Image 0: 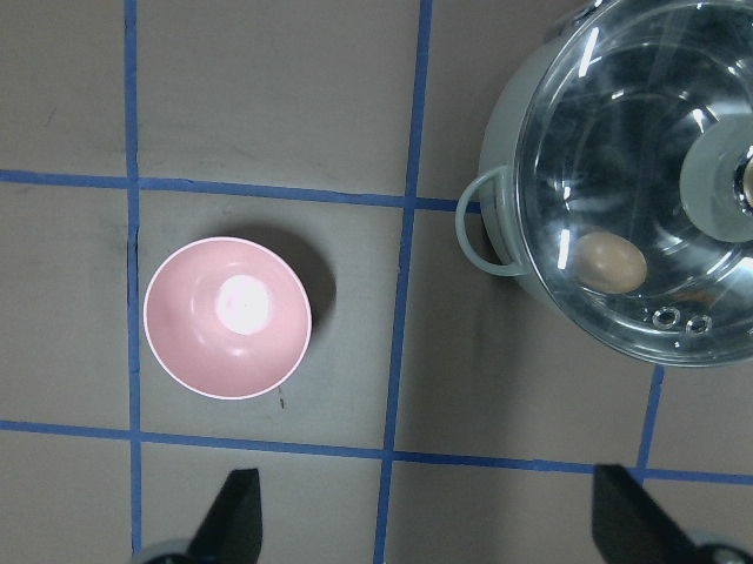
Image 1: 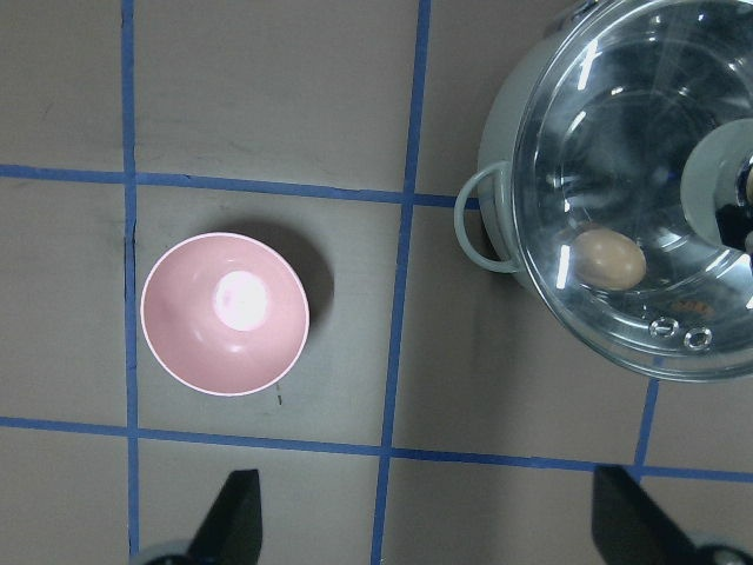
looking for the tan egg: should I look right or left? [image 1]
right
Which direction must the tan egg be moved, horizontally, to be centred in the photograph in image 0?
left
